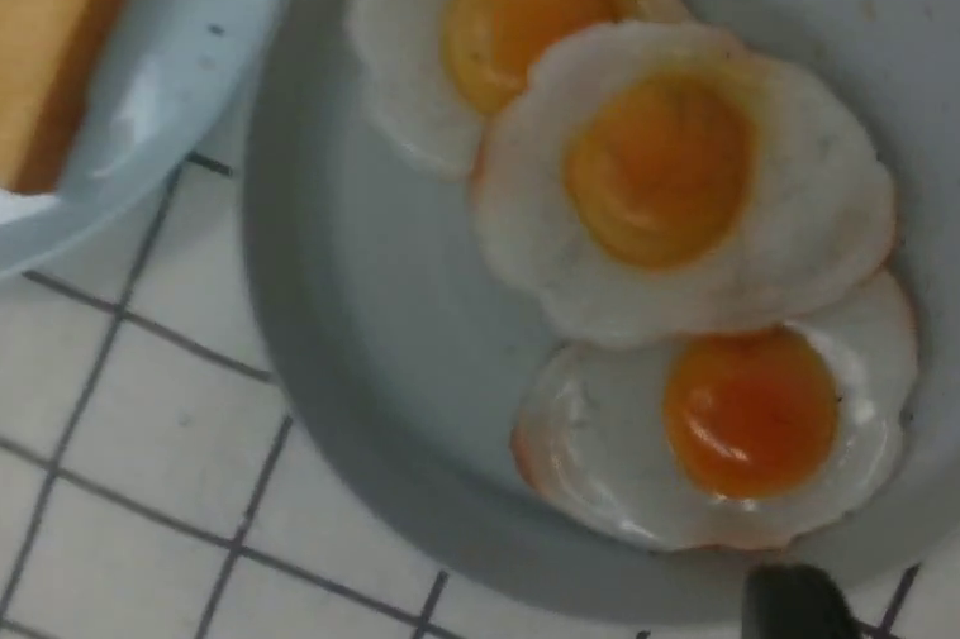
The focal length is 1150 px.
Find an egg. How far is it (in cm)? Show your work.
Position in the image: (707, 442)
Edges: (525, 481), (910, 391)
Apparent size = √((910 − 525)² + (481 − 391)²) = 395 px
Actual size ≈ 8.6 cm
Distance = focal length × actual size ÷ apparent size = 1150 × 8.6 ÷ 395 = 25.0 cm
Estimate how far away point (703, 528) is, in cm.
25.5
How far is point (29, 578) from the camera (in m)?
0.282
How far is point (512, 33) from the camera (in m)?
0.250
